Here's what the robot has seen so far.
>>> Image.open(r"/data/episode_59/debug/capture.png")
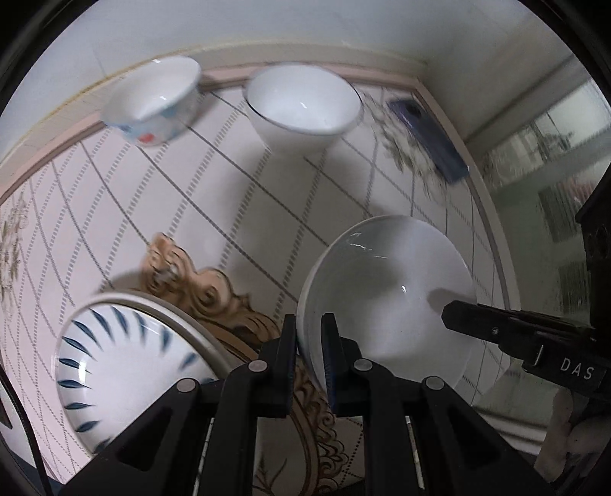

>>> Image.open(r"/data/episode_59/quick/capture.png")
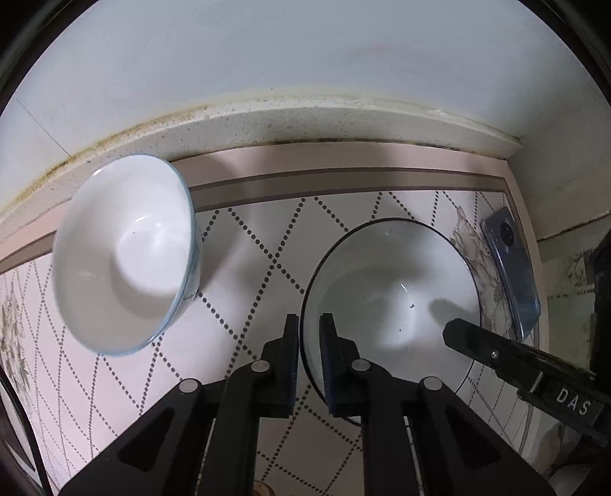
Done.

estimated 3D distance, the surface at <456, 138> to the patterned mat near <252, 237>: 26.6 centimeters
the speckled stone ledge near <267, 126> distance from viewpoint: 18.1 centimeters
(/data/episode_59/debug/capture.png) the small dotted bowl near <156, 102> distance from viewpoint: 19.0 centimeters
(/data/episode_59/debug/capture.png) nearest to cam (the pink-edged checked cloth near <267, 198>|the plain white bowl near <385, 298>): The plain white bowl
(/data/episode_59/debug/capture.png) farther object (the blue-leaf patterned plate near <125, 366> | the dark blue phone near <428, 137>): The dark blue phone
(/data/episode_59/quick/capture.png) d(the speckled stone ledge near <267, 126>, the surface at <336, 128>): 6.5 centimeters
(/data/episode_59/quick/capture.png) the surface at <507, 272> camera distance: 20.2 centimeters
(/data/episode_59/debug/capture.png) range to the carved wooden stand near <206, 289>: 19.1 centimeters
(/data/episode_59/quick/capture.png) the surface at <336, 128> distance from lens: 19.7 centimeters
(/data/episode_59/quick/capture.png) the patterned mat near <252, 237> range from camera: 17.9 centimeters
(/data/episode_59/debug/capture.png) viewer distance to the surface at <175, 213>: 19.5 centimeters
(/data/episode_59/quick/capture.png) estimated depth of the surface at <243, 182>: 18.7 centimeters
